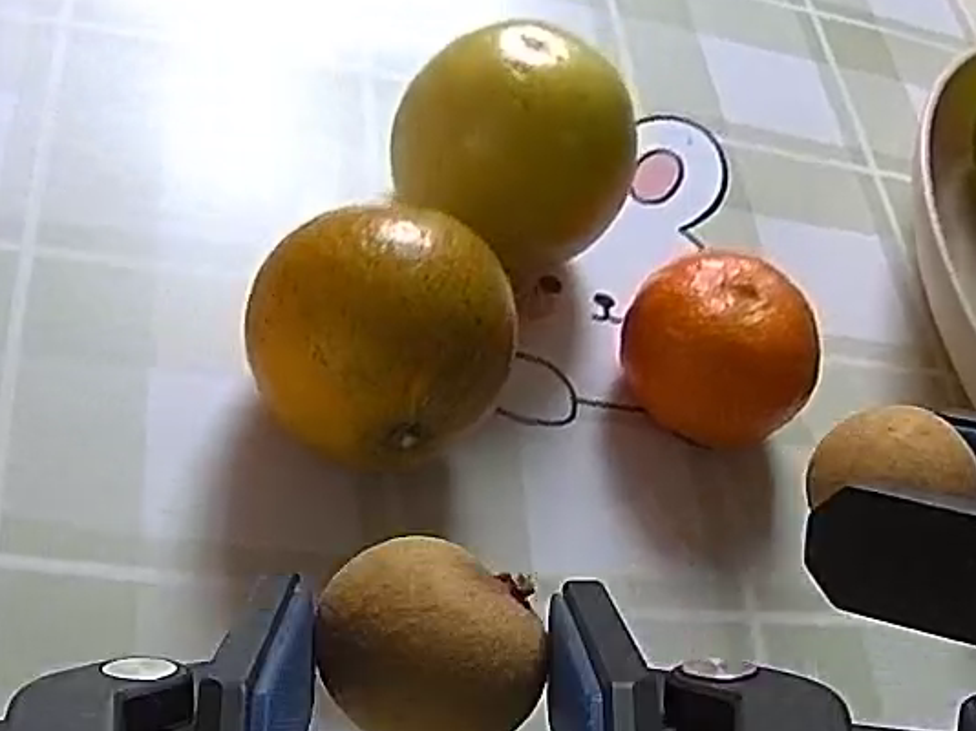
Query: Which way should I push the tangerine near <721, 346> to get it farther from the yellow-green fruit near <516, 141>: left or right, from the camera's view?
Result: right
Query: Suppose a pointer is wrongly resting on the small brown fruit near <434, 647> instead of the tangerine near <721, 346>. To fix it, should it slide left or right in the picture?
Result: right
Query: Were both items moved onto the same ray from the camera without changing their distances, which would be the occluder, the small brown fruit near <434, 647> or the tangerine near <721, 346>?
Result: the small brown fruit
